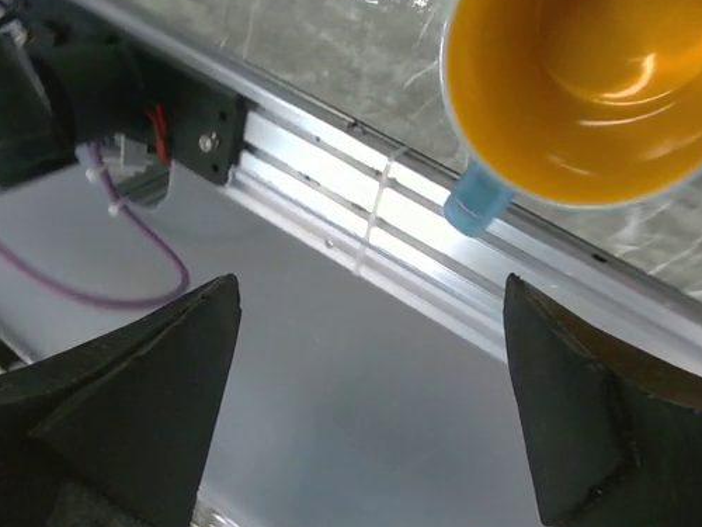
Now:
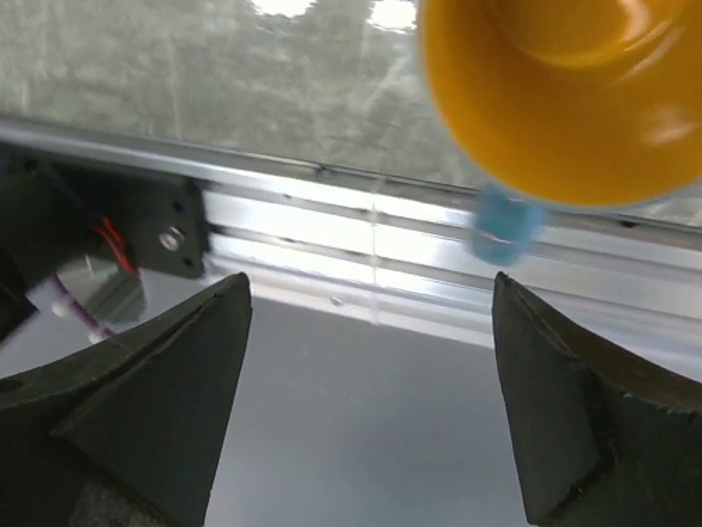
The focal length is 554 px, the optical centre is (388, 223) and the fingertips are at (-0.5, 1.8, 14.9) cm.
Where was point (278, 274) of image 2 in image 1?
[287, 204]
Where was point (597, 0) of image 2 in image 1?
[624, 53]
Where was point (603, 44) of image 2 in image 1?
[616, 90]
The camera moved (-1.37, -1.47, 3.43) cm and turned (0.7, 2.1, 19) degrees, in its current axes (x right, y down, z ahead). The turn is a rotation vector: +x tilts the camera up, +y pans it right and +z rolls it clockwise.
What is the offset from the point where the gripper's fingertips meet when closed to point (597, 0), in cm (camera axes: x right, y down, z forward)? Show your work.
Same point in image 1: (624, 53)
Lens distortion: small
Corrected for the turn = (624, 53) rotated by (-0.7, -2.1, -19) degrees = (534, -1)
Disparity in x = 534 - 597 = -63 px
Pixels from centre = 534 - 388 = 146 px
Depth = (focal length · move right - pixels from centre · move ahead) / disparity = (554 · (-1.37) - 146 · 3.43) / (-63) = (-758.98 - 500.78) / (-63) = -1259.76 / (-63) = 20.0 cm
Right of the camera = (x - centre x) · depth / focal length = (597 - 388) · 20.0 / 554 = 7.5 cm
Down from the camera = (y - centre y) · depth / focal length = (0 - 223) · 20.0 / 554 = -8.1 cm
From the fingertips = (right, down, depth) - fingertips = (7.5, -8.1, 20.0) - (-0.5, 1.8, 14.9) = (8.0, -9.9, 5.1) cm
Would closing now pinch that exact spot? no
